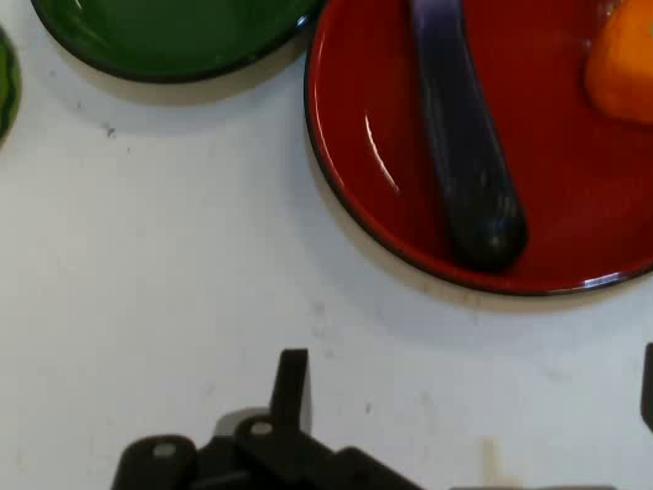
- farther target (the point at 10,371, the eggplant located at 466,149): The point at 10,371
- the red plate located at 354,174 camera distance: 422 mm
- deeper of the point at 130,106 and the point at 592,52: The point at 130,106
